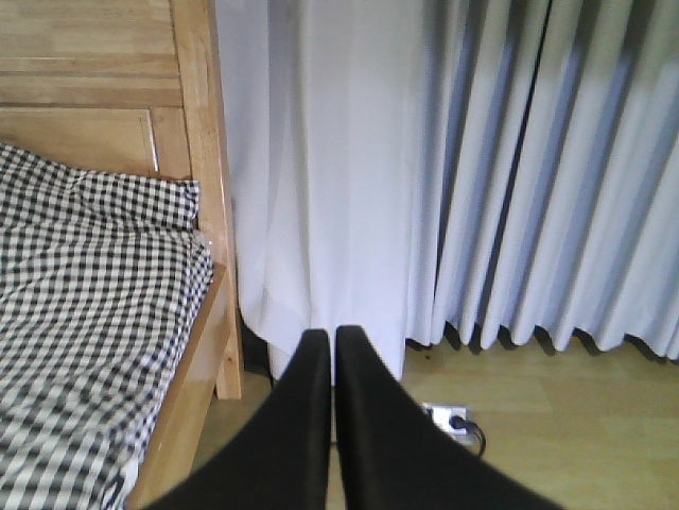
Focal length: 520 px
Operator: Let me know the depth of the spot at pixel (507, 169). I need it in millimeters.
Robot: Roughly 1229 millimeters.
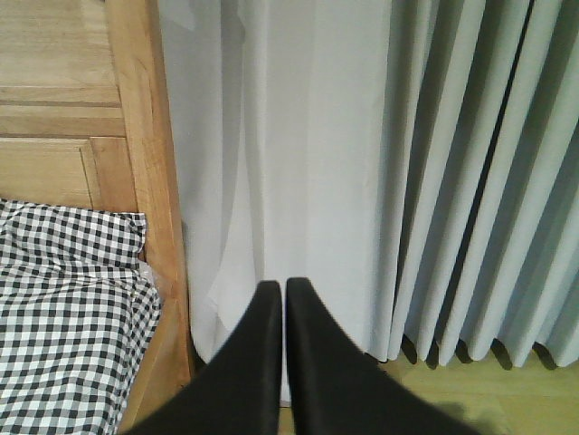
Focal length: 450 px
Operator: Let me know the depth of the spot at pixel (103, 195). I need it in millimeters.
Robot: Roughly 822 millimeters.
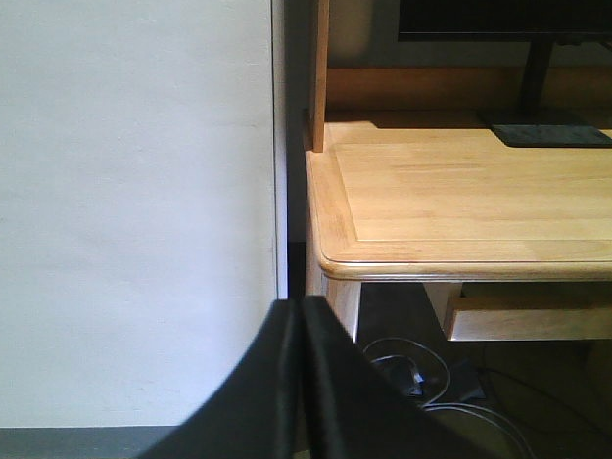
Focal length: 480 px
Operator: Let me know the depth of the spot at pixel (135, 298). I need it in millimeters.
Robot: Roughly 868 millimeters.
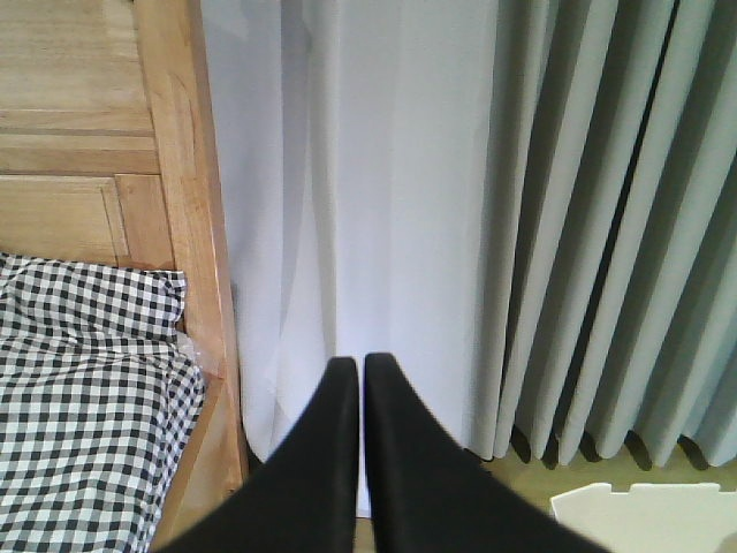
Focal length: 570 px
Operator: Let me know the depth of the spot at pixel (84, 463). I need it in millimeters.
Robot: Roughly 608 millimeters.
